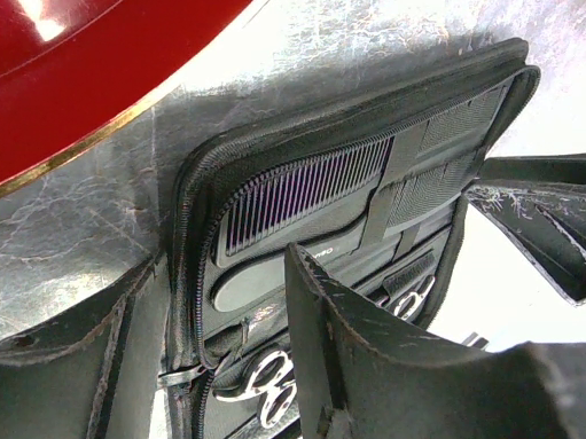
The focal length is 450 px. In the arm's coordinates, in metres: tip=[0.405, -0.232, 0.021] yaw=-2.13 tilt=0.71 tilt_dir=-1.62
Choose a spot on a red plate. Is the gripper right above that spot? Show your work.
Red plate: pixel (10, 37)
Spot straight below the gripper: (222, 253)
Error right in the picture: about -0.048 m
Error up in the picture: about 0.075 m
Picture right, in the arm's axes = (cos(yaw), sin(yaw)) = (cos(-2.13), sin(-2.13)) = (-0.531, -0.848)
Picture up, in the arm's axes = (-sin(yaw), cos(yaw)) = (0.848, -0.531)
Move = error right * picture right + error up * picture up = -0.048 * (-0.531, -0.848) + 0.075 * (0.848, -0.531) = (0.089, 0.001) m
Target = tip + move = (0.405, -0.232) + (0.089, 0.001) = (0.494, -0.231) m
Distance to move = sqrt(0.089^2 + 0.001^2) = 0.089 m
Lined up (within 0.02 m)? 0.089 >= 0.02, so no
